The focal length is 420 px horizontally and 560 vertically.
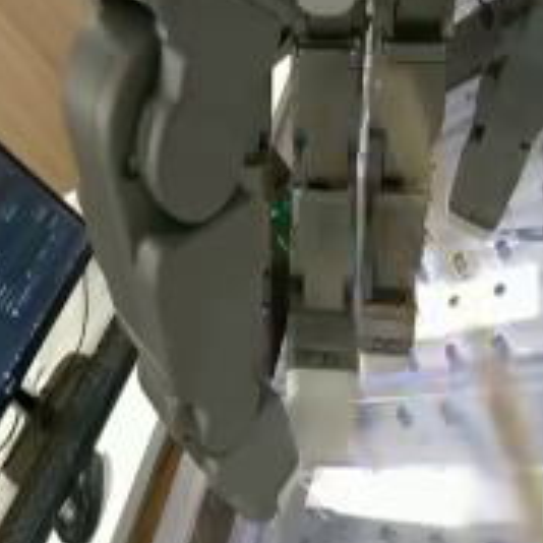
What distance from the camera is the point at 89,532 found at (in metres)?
0.507

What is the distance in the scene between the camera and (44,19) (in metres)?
2.722

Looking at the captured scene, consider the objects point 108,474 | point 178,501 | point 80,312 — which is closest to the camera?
point 178,501

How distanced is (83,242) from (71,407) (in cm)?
26.9

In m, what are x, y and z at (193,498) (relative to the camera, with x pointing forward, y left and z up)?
(0.211, 0.039, -0.087)

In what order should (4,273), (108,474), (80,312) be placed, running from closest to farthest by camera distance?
(108,474) < (4,273) < (80,312)

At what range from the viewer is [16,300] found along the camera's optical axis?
805mm

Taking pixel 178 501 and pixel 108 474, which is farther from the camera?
pixel 108 474

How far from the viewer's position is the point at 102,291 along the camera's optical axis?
3.321ft

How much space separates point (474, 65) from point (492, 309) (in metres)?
0.181

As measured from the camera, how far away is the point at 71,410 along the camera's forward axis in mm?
726

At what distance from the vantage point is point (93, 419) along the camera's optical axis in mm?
653

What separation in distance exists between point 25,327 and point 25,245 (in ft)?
0.391

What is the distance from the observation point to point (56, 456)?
26.60 inches

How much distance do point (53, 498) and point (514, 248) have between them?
64.6cm

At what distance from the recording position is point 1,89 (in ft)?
7.747

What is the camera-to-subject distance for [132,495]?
0.506 metres

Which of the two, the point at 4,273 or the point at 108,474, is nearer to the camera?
the point at 108,474

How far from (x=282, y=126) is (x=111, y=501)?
60.6cm

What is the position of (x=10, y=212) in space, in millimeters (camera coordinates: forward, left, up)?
(826, 490, 84)

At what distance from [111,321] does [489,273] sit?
0.725 meters

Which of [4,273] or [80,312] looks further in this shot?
[80,312]

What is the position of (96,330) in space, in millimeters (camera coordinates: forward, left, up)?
(905, 368, -95)
